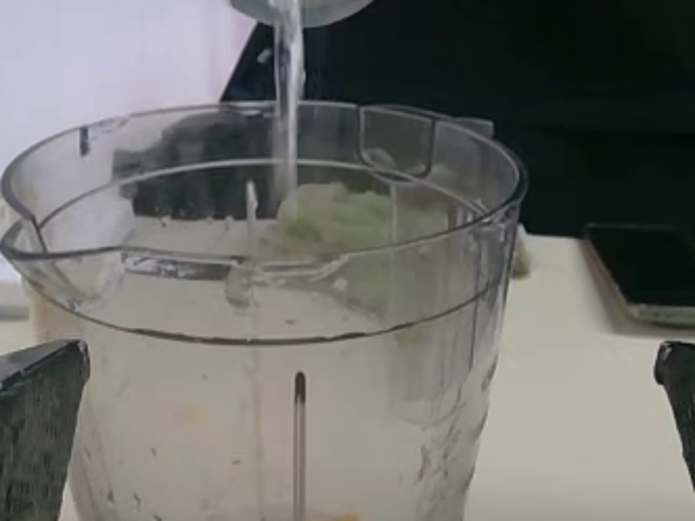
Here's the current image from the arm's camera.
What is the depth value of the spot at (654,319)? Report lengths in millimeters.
~522 mm
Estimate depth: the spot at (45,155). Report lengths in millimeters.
~218 mm
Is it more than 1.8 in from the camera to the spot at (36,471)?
yes
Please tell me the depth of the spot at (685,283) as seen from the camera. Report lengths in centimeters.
~55.2 cm
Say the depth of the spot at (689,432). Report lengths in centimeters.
~9.4 cm
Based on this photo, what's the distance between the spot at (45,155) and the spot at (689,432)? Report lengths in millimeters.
~179 mm
